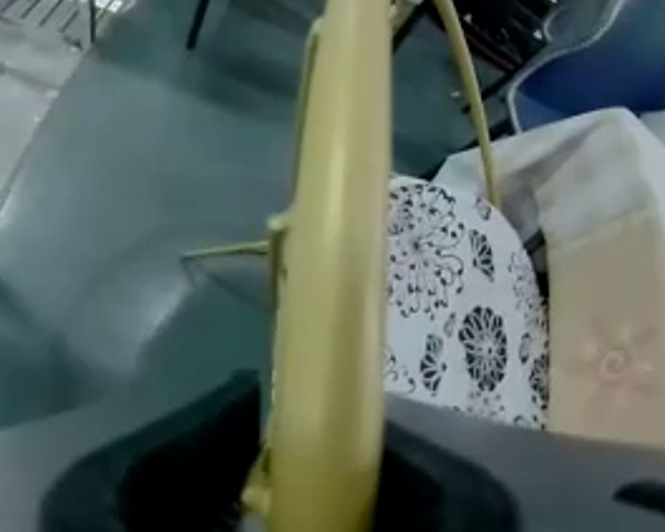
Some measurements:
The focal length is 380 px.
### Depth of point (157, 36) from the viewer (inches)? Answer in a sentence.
Point (157, 36) has a depth from the camera of 31.4 in.

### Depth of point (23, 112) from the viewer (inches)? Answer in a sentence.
Point (23, 112) has a depth from the camera of 31.7 in.

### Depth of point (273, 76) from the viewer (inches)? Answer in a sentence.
Point (273, 76) has a depth from the camera of 36.5 in.

